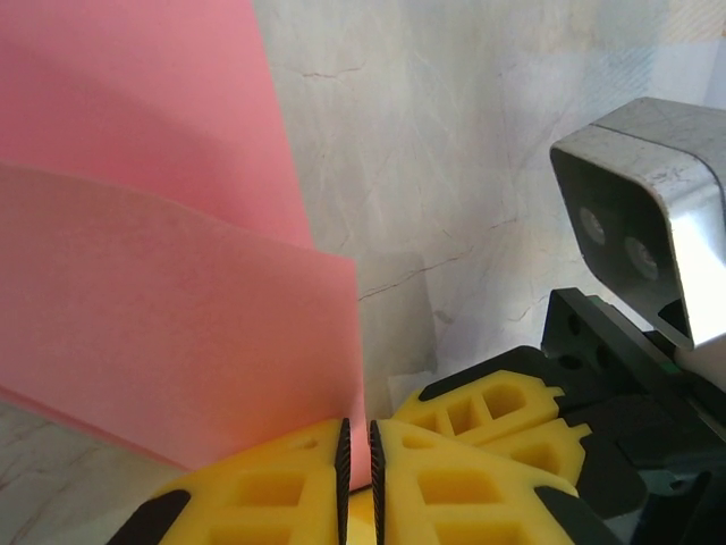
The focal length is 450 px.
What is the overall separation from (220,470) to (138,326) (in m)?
0.026

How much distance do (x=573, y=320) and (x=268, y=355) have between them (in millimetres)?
102

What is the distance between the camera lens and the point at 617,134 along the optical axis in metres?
0.093

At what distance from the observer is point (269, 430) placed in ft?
0.272

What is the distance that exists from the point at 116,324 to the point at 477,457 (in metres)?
0.061

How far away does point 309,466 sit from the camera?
70 millimetres

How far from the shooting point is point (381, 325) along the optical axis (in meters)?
0.126

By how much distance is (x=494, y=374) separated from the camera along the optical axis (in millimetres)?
130

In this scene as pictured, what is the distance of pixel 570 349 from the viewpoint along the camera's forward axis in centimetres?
14.0

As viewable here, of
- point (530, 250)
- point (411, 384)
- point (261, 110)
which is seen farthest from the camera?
point (530, 250)

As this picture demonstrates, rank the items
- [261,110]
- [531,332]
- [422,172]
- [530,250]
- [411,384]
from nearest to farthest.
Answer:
[261,110]
[422,172]
[411,384]
[530,250]
[531,332]

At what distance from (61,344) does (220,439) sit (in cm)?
3.2

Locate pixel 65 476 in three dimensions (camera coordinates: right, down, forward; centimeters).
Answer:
(-4.7, 3.2, 7.0)

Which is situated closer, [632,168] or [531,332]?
[632,168]

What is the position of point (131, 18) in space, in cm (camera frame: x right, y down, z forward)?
(-3.2, -3.6, 6.3)

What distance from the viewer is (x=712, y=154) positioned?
74 mm

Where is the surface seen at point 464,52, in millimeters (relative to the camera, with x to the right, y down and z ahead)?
(31, -64, 128)

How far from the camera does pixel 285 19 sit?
8.2 centimetres

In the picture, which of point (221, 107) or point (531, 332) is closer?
point (221, 107)

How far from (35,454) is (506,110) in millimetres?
159

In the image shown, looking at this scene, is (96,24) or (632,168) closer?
(96,24)

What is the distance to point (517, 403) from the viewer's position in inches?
4.84

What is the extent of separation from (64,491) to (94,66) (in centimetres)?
6.5
